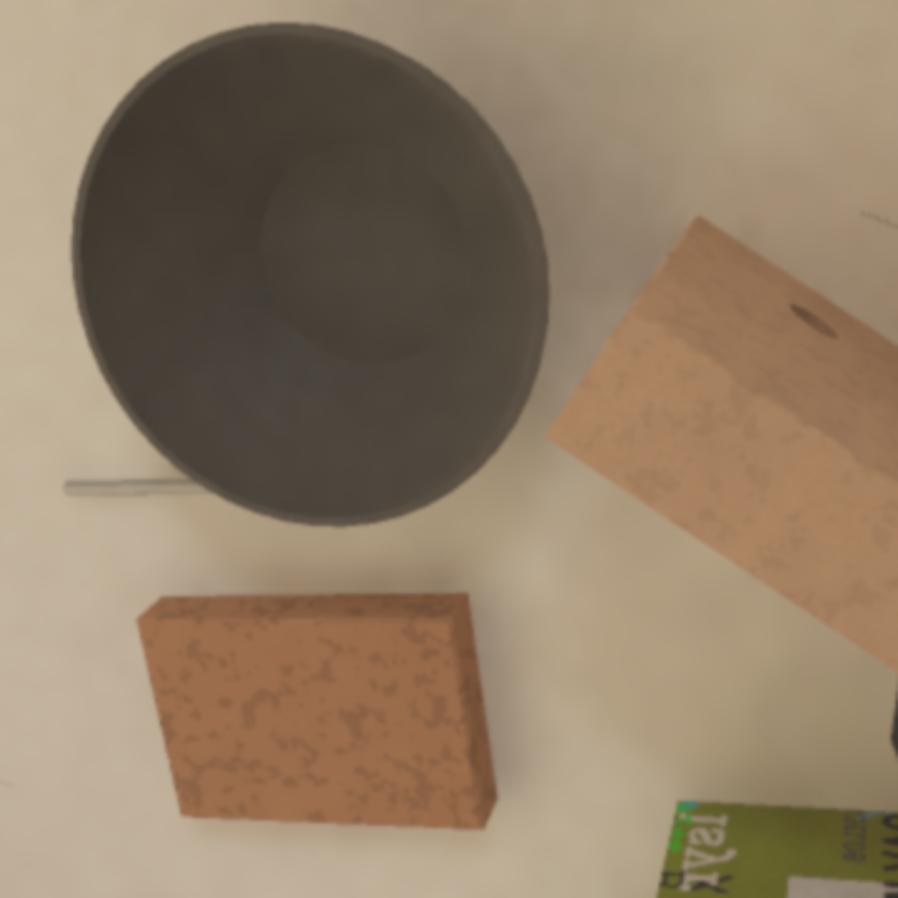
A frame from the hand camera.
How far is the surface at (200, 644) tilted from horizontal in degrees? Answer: 0
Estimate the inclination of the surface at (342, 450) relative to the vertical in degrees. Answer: 35
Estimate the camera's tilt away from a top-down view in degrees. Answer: 25
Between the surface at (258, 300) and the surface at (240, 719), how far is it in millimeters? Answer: 87
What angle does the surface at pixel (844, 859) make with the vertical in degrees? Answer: 0
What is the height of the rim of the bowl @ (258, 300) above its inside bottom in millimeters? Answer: 30
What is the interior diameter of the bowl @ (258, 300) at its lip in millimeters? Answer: 80
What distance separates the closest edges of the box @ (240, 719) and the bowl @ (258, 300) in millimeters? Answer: 32
